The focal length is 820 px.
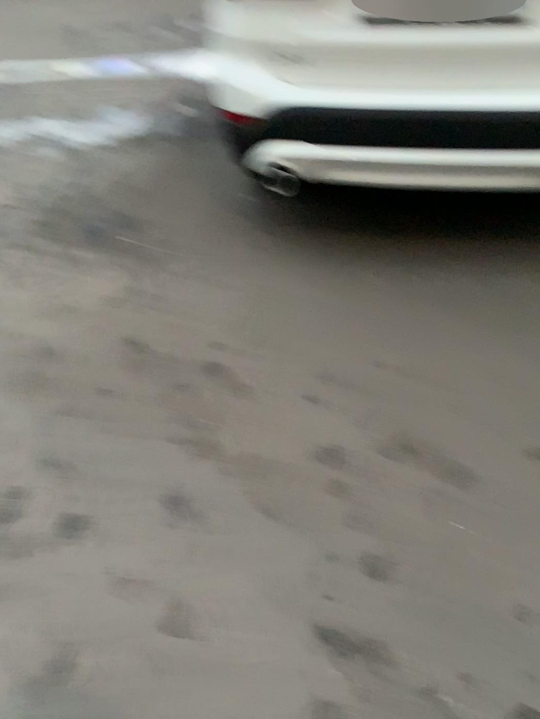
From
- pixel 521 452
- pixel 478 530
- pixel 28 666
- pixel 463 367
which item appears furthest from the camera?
pixel 463 367

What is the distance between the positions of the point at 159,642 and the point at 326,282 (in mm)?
1548

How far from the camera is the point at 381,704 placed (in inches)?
56.4

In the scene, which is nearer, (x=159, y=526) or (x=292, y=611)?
(x=292, y=611)

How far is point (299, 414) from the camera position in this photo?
7.17ft

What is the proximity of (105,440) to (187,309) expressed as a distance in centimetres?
71

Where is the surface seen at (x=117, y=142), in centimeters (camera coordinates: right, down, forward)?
(-77, -110, 421)

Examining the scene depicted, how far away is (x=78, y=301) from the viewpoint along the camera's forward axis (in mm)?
2775

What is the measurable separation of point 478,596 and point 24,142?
11.5 ft

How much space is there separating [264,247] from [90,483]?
1.39 meters

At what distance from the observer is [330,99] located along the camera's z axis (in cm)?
271

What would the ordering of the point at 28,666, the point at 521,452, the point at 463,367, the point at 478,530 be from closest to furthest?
1. the point at 28,666
2. the point at 478,530
3. the point at 521,452
4. the point at 463,367

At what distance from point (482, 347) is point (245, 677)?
129 centimetres

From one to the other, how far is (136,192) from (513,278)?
1.71m

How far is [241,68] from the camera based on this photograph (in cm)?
281

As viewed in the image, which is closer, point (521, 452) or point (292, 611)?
point (292, 611)

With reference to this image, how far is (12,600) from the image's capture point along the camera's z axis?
168cm

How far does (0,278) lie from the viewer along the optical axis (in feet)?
9.68

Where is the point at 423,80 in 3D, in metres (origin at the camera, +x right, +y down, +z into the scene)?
(0.48, -0.88, 2.62)

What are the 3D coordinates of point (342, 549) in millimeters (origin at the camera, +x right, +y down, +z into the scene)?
(157, 412, 1752)

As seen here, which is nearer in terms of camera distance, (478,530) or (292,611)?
(292,611)

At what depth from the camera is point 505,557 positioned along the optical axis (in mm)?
1705

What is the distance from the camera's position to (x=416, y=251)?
301 cm
